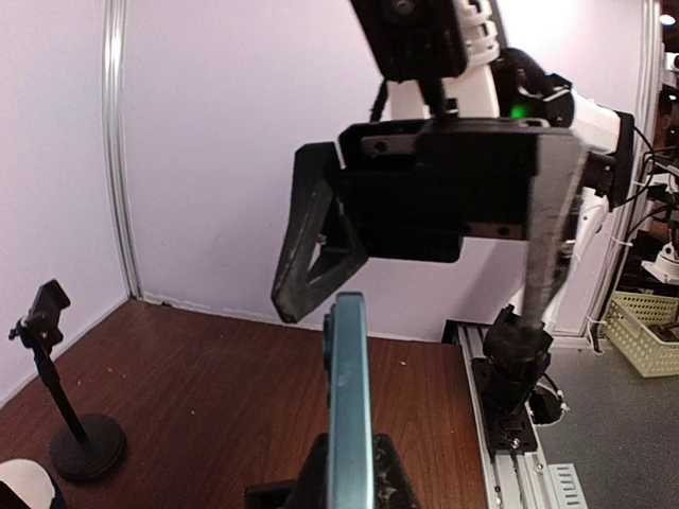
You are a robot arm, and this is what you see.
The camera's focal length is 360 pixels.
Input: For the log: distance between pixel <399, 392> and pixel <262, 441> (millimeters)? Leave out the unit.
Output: 209
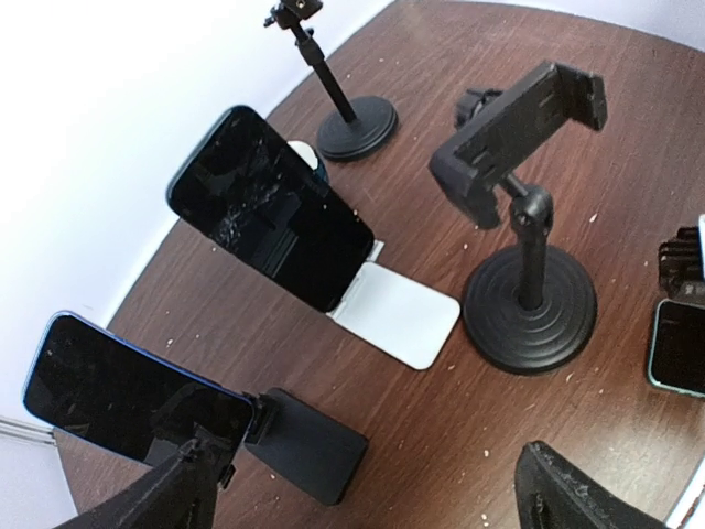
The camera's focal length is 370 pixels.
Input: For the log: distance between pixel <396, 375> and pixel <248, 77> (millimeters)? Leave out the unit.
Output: 536
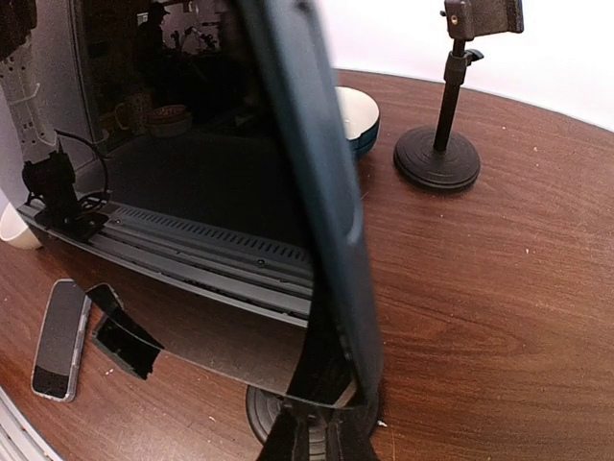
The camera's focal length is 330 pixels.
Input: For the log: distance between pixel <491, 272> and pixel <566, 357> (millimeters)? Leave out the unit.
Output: 121
